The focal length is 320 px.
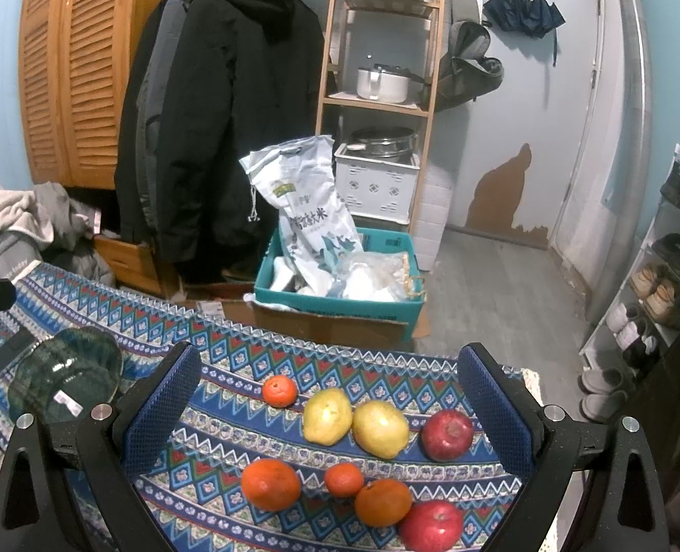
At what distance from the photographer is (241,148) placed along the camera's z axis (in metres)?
0.638

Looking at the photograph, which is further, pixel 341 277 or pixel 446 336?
pixel 446 336

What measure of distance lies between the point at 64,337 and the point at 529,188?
194.8 centimetres

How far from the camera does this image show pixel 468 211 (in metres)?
1.619

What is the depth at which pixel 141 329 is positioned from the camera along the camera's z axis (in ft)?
1.559

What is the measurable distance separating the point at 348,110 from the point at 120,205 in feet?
2.586

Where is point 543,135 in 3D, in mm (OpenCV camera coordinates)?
(1069, -712, 1269)

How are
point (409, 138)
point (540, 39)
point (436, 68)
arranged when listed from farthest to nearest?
point (540, 39), point (409, 138), point (436, 68)

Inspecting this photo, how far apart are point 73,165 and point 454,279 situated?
1.585 meters

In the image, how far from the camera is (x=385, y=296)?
2.147ft

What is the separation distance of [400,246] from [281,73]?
0.562 metres

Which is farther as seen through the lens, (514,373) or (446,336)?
(446,336)

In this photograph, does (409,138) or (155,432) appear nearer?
(155,432)

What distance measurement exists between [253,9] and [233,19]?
73 mm

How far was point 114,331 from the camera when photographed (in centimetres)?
46.5

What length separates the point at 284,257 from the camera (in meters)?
0.753

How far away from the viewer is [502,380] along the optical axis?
0.084 metres

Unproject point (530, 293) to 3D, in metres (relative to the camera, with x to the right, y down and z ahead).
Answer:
(0.883, 0.094, 1.275)

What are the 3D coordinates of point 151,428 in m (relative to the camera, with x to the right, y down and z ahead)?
(-0.053, 0.044, 0.070)

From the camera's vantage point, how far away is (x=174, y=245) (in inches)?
27.23

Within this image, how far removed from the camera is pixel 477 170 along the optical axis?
1475 millimetres

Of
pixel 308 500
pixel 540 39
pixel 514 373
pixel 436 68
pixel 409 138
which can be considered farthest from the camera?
pixel 540 39

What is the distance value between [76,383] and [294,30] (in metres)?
0.988
